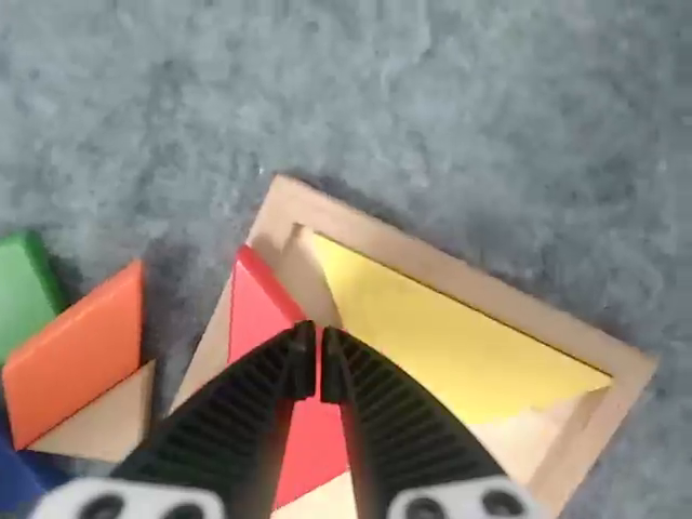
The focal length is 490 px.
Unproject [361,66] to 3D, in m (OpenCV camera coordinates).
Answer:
(0.006, -0.053, 0.140)

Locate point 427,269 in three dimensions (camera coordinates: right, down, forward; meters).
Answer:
(0.025, 0.004, 0.142)

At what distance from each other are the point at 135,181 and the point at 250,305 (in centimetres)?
5.3

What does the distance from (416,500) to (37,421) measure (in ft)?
0.41

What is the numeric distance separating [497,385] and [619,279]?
4.7 cm

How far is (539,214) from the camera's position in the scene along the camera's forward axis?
0.14m

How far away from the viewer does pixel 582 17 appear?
13.2 centimetres

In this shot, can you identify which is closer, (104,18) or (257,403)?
(257,403)

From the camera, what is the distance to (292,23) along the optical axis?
139 mm

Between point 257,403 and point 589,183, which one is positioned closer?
point 257,403

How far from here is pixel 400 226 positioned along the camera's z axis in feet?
0.48

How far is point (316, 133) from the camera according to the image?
0.14 metres

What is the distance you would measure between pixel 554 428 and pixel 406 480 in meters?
0.09

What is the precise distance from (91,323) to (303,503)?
8.7cm

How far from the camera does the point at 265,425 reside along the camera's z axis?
0.09 metres

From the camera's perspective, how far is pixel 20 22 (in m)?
0.15

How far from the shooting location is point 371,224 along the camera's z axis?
0.14m

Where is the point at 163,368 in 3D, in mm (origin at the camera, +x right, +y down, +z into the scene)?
(-57, 37, 159)

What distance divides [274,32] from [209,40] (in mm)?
19

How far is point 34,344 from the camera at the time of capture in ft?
0.44
